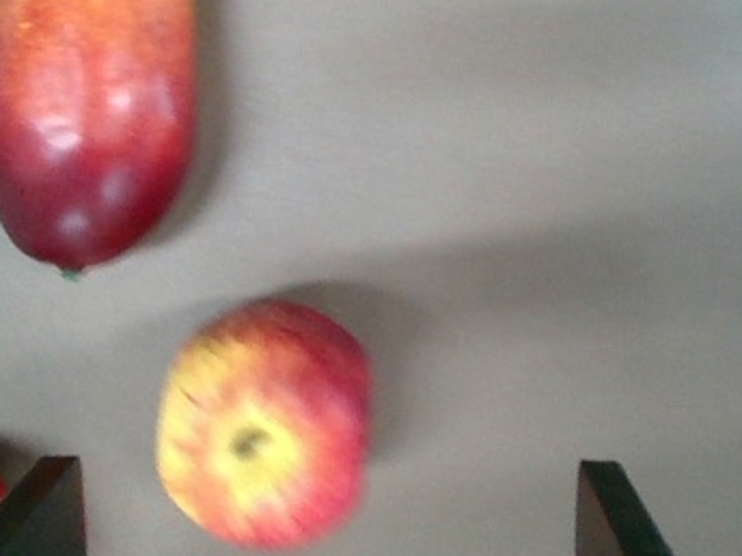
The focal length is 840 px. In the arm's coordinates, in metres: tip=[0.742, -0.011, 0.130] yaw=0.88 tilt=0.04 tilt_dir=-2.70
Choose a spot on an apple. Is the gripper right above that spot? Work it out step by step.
Apple: pixel (264, 421)
Where the gripper would land: (358, 377)
Offset right in the image ≈ -0.026 m
Offset up in the image ≈ -0.009 m
Image right, in the arm's axes = (cos(yaw), sin(yaw)) = (cos(0.88), sin(0.88)) = (0.637, 0.771)
Image up, in the arm's axes = (-sin(yaw), cos(yaw)) = (-0.771, 0.637)
Move = offset right × image right + offset up × image up = -0.026 × (0.637, 0.771) + (-0.009) × (-0.771, 0.637) = (-0.010, -0.026) m
New position = tip + move = (0.742, -0.011) + (-0.010, -0.026) = (0.732, -0.037) m
Length of the move = √((-0.010)² + (-0.026)²) = 0.028 m
Lined up (within 0.02 m)? 0.028 ≥ 0.02, so no
